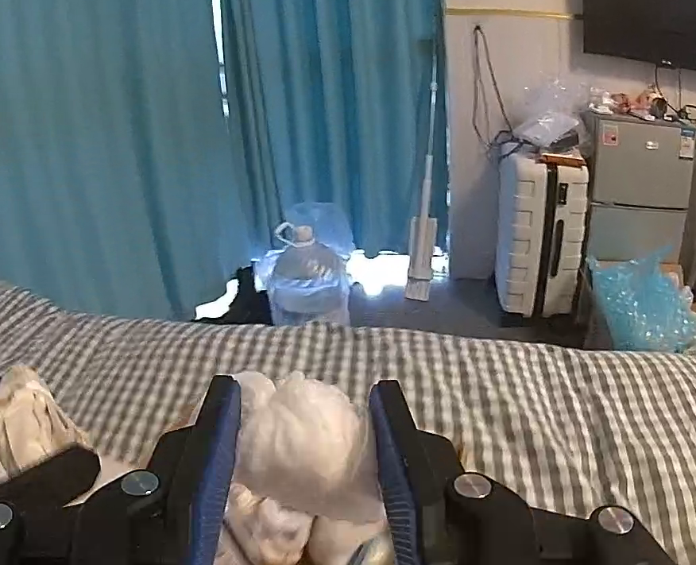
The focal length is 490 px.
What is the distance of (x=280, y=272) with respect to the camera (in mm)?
1602

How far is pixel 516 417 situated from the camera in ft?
1.52

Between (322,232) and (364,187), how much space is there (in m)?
0.28

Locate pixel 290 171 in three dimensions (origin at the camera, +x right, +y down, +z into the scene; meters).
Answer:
(-0.257, -0.503, 2.170)

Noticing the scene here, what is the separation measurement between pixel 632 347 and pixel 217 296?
1.56 m

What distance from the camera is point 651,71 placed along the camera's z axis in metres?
1.54

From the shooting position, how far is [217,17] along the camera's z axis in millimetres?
1823

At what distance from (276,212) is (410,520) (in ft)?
7.32

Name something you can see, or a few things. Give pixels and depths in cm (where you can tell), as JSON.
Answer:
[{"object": "black flat television", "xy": [659, 11], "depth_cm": 138.2}, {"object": "grey checked blanket", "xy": [584, 415], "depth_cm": 47.2}, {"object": "white ribbed suitcase", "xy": [540, 236], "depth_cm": 158.2}, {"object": "clear water jug", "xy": [306, 280]}]

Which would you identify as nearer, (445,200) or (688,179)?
(688,179)

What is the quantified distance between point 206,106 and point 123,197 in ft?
2.04

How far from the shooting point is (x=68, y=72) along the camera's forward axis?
1.09m

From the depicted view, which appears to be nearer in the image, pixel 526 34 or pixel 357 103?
pixel 526 34

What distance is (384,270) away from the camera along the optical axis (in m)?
2.19

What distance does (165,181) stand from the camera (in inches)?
62.56

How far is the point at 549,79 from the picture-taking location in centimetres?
169.0

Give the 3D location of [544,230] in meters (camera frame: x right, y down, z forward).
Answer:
(0.671, -0.169, 1.567)

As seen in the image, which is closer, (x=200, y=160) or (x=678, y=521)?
(x=678, y=521)
